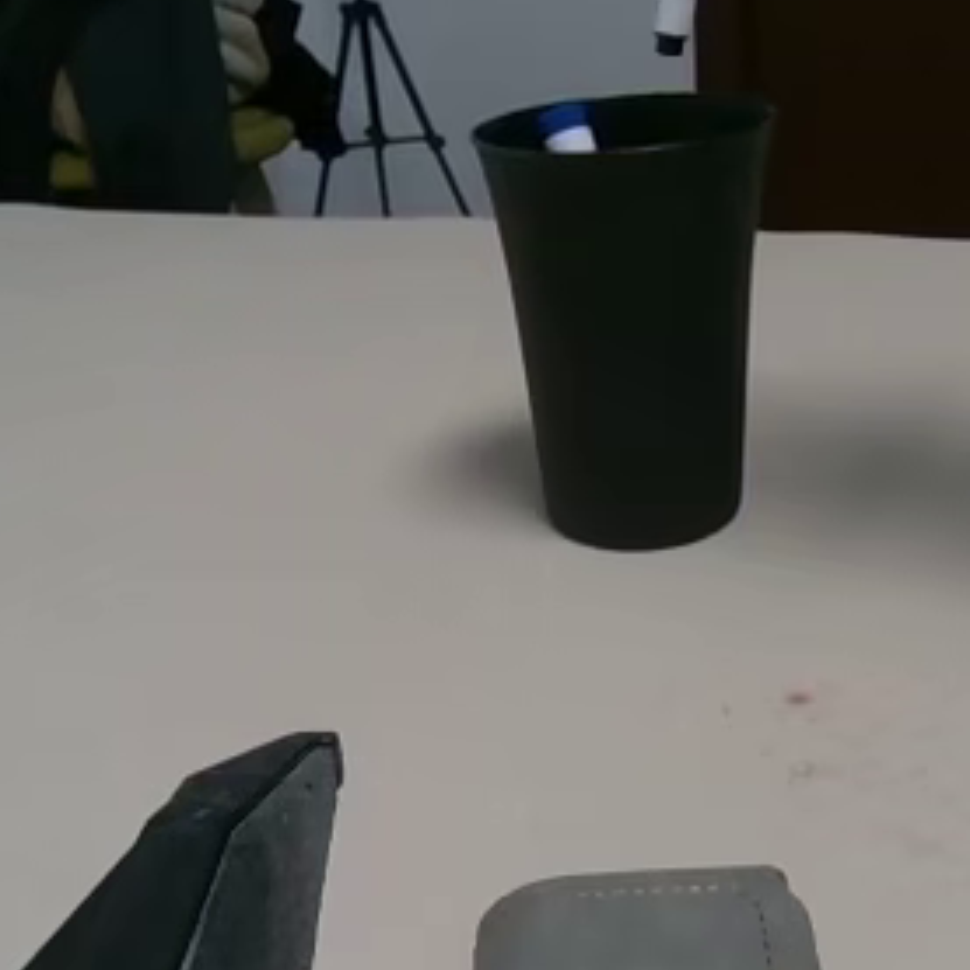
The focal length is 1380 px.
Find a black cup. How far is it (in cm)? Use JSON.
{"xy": [632, 239], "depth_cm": 35.2}
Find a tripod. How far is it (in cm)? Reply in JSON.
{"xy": [358, 19], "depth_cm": 231.3}
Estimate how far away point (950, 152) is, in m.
2.063
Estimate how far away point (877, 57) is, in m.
2.051
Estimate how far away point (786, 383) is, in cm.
51.9
